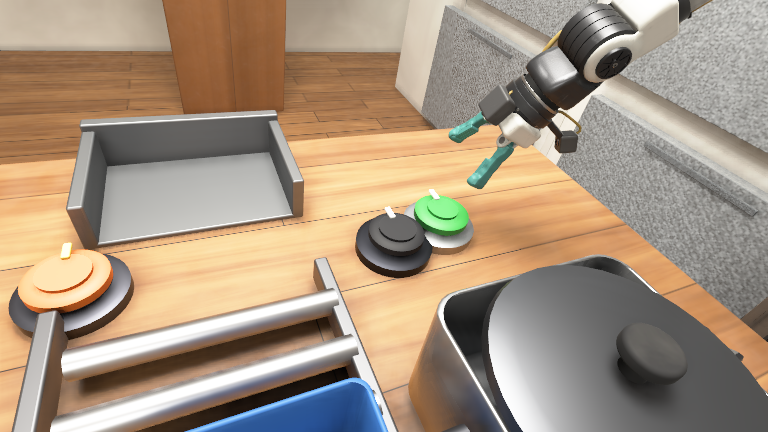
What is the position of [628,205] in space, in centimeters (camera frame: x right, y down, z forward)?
(84.7, -3.6, 140.3)

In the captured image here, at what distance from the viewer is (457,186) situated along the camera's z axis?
2.264 feet

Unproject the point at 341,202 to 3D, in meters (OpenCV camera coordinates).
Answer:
(-0.064, -0.020, 0.612)

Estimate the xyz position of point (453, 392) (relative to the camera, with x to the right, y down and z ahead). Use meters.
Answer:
(0.053, 0.135, 0.311)

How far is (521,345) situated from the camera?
29.2cm

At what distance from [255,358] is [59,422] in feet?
0.506

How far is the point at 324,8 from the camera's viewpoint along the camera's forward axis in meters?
3.087

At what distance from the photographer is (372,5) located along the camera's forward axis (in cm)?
321.3

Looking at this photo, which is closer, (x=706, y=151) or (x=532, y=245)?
(x=532, y=245)

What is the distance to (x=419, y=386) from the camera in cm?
36.8

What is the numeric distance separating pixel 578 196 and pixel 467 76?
1.548 meters

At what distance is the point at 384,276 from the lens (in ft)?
1.684

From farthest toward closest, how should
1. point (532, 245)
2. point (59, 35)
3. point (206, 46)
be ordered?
1. point (59, 35)
2. point (206, 46)
3. point (532, 245)

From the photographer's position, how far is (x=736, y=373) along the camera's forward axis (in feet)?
0.992

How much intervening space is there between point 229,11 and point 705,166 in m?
2.007

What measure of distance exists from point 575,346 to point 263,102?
2350mm

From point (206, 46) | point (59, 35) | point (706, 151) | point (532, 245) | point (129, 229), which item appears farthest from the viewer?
point (59, 35)

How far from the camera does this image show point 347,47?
11.009 feet

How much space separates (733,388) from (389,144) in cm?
58.8

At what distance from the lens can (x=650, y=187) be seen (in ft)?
4.344

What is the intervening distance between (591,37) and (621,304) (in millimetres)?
268

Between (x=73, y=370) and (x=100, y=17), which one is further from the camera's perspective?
(x=100, y=17)

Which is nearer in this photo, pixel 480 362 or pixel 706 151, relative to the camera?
pixel 480 362
